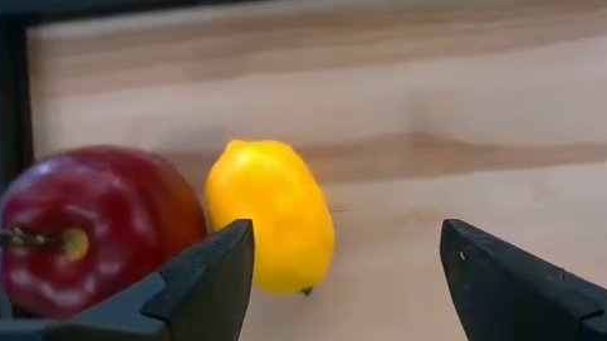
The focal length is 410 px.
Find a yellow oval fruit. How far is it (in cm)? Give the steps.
Location: (260, 189)
Edges: (225, 150), (323, 279)
Size in the image = √((323 - 225)² + (279 - 150)²) = 162 px
True size ≈ 6.7 cm
Distance from the camera = focal length × true size / size in the image = 410 × 6.7 / 162 = 17.0 cm
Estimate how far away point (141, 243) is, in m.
0.13
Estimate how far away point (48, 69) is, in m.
0.21
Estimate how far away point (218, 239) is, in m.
0.09
